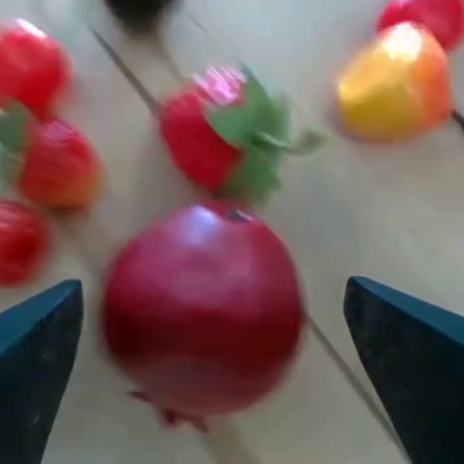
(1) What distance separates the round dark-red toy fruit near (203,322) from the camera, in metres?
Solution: 0.080
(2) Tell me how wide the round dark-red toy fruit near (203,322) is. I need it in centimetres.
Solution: 4.3
